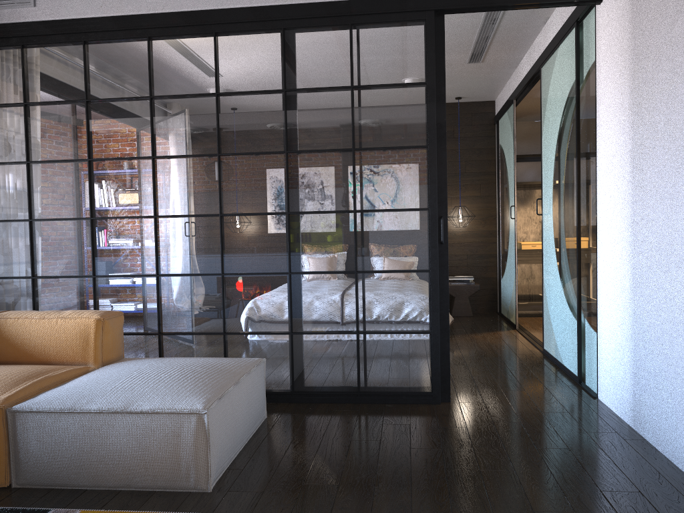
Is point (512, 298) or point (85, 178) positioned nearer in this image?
point (85, 178)

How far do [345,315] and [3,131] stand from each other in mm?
2530

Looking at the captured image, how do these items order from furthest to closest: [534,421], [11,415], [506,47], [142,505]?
[506,47] > [534,421] > [11,415] > [142,505]

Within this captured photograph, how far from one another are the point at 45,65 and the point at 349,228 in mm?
2225

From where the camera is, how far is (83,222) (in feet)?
12.6

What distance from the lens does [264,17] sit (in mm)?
3616

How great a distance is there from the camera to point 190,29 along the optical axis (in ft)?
12.1

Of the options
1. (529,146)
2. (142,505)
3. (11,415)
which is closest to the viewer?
(142,505)

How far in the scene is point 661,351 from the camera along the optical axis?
2727 mm

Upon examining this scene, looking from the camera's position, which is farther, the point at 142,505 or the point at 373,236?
the point at 373,236

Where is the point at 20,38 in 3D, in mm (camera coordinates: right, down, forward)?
(-2064, -1425, 3802)

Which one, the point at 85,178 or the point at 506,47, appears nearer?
the point at 85,178

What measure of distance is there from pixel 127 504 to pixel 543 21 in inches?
178

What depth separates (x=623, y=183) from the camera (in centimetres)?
317

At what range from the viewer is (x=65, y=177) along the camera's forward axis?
3825 millimetres

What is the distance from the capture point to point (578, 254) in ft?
13.0

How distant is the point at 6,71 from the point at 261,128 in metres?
1.73

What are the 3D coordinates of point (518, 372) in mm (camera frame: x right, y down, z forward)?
(1304, 830, 4388)

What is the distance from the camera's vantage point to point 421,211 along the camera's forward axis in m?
3.59

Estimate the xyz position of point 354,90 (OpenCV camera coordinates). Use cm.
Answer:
(8, -103, 360)

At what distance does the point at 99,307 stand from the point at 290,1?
2.28m

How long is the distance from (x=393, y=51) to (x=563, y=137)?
154 cm

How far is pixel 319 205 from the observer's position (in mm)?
3652
